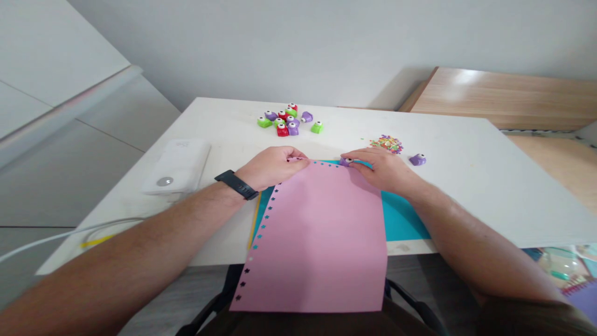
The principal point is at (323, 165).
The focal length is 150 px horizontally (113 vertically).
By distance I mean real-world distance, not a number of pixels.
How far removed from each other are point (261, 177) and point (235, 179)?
3.1 centimetres

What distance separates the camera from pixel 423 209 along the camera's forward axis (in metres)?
0.22

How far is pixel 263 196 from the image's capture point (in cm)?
26.8

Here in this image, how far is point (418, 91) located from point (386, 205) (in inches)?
34.57

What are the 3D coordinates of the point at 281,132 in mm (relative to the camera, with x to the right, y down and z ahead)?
(-104, -108, 357)

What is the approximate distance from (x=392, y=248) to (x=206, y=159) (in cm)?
40.9

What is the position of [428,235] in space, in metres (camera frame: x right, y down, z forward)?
(0.186, 0.163, 0.256)

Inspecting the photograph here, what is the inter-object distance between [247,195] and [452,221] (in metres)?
0.29

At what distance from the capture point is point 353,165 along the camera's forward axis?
0.986 ft

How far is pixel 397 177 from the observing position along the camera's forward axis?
0.23 meters

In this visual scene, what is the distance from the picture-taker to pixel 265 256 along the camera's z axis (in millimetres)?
214

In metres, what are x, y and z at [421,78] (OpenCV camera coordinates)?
(0.484, -0.572, 0.719)

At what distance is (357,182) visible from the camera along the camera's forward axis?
31.2 cm

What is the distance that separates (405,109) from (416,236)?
3.012 ft

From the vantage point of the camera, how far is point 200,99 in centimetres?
41.0

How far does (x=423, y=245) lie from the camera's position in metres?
0.25

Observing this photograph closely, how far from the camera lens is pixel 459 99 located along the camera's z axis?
2.712 ft
